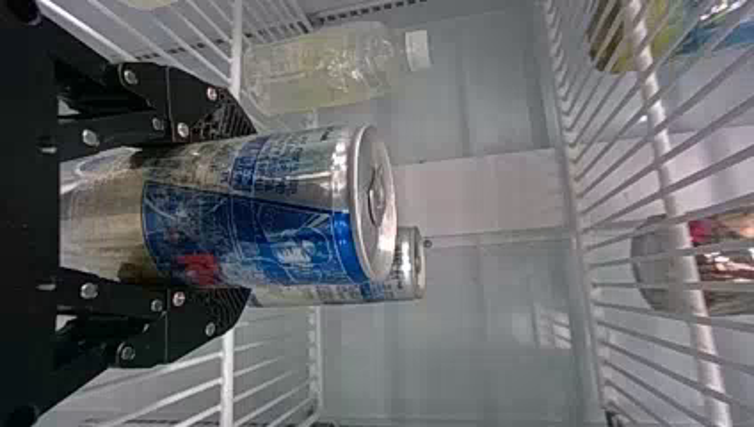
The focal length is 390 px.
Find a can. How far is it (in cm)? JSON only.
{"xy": [253, 212], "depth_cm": 11.4}
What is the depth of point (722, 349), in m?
0.36
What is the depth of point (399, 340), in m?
0.42
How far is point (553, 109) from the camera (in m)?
0.43
